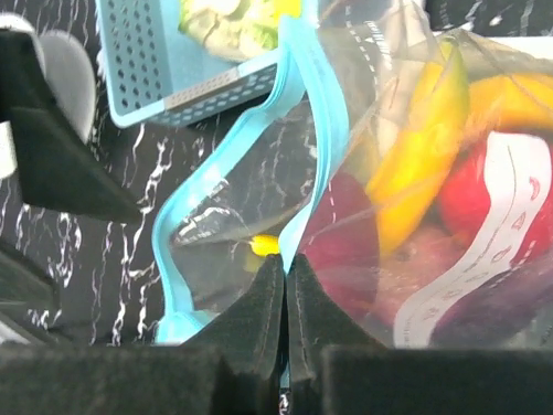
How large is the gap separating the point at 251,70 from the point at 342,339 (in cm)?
31.4

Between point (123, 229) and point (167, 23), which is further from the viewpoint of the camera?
point (123, 229)

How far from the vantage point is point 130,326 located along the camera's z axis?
550 mm

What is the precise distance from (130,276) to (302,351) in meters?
0.505

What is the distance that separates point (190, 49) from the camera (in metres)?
0.502

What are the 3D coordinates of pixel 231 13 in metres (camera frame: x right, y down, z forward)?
(-0.037, -0.158, 0.389)

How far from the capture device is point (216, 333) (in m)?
0.086

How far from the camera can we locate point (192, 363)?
3.5 centimetres

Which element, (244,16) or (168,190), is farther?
(168,190)

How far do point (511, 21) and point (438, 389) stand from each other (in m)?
0.387

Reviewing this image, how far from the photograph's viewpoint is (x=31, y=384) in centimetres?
3.3

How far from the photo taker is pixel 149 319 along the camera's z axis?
535 millimetres

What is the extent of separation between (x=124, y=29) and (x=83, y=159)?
0.257 metres

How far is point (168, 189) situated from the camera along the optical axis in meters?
0.523

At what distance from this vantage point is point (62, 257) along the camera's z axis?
2.025 feet

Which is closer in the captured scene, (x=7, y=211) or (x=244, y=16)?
(x=244, y=16)

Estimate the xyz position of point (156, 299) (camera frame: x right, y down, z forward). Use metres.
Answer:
(-0.132, 0.101, 0.531)

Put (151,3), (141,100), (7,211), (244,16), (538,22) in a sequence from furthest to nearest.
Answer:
1. (7,211)
2. (151,3)
3. (141,100)
4. (244,16)
5. (538,22)

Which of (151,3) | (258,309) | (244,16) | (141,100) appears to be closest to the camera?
(258,309)

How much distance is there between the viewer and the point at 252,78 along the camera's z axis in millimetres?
400

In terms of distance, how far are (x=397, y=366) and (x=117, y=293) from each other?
22.44 inches

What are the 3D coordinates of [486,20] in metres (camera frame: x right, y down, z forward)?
(0.161, -0.143, 0.357)

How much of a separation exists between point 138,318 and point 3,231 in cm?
28.6
